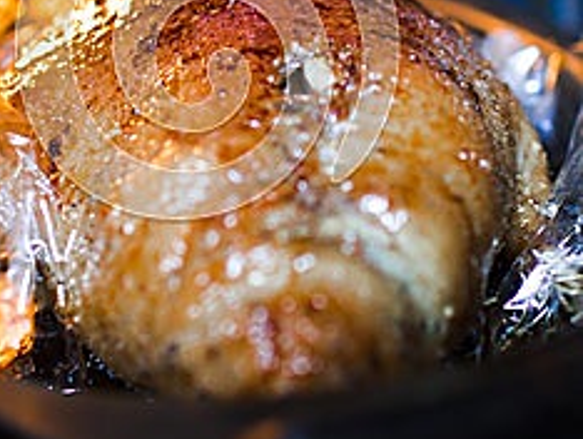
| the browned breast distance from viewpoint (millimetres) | 525 |
